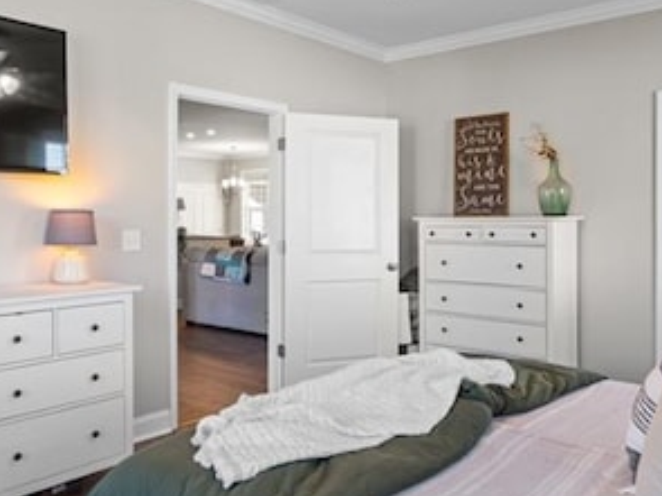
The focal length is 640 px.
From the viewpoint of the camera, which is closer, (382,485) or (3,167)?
(382,485)

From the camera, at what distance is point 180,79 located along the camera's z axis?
3.65 meters

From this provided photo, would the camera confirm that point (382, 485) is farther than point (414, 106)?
No

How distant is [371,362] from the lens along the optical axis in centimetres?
220

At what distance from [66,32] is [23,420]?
1.85 meters

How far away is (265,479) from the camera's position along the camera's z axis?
1.37 meters

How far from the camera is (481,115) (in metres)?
4.71

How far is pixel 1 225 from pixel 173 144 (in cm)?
110

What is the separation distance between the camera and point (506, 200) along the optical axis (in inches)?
182

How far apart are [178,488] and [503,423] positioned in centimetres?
99

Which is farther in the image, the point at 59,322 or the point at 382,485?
the point at 59,322

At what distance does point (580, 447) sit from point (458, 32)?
364cm

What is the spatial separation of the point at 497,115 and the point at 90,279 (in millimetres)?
3026

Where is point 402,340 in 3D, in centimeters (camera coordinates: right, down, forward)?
(51, 66, 473)

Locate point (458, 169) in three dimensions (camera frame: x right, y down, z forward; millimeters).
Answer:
(951, -604, 4846)

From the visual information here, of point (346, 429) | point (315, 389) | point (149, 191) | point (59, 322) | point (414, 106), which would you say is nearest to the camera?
point (346, 429)

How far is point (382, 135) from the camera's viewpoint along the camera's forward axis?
458cm

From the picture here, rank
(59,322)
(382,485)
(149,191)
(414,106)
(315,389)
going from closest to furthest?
(382,485) → (315,389) → (59,322) → (149,191) → (414,106)

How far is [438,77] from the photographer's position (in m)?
4.94

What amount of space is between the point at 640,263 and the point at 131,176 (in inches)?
123

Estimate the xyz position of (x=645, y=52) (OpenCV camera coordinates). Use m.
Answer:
(1.94, -1.22, 4.02)

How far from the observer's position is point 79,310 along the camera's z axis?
2691mm

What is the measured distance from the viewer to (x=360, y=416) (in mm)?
1774
